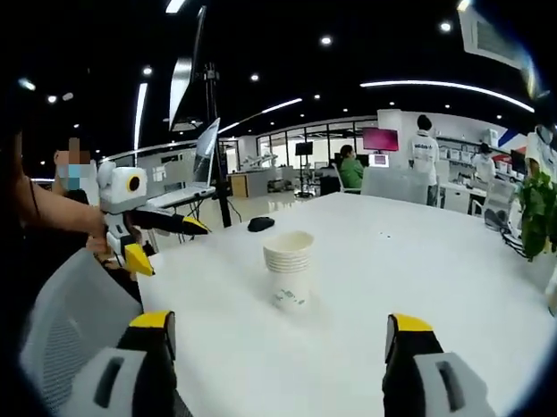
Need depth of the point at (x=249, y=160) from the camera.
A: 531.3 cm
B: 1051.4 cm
A: 531.3 cm

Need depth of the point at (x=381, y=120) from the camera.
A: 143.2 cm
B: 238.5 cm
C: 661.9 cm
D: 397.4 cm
D: 397.4 cm

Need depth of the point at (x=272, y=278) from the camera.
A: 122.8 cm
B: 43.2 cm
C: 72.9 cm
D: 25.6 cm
D: 25.6 cm

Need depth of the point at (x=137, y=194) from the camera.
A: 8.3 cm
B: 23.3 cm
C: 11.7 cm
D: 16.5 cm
B: 23.3 cm

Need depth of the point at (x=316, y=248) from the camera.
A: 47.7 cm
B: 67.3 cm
A: 47.7 cm

